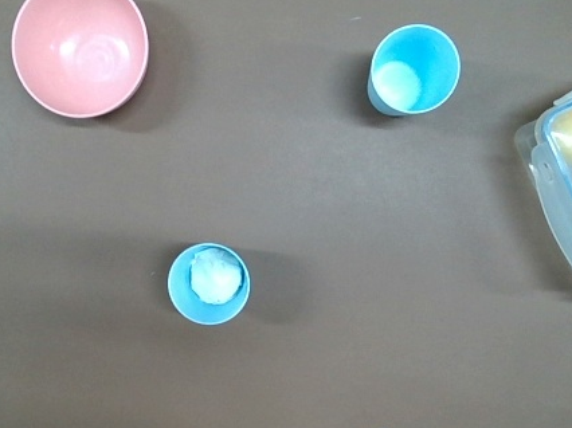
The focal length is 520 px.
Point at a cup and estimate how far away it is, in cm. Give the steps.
Pixel: (414, 73)
Edges: (414, 24), (414, 113)
Size in the image = 113 - 24 = 89 px
True size ≈ 8.7 cm
Depth = focal length · true size / size in the image = 520 · 8.7 / 89 = 50.8 cm
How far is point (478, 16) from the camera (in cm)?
52.1
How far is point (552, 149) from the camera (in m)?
0.462
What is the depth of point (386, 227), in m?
0.551
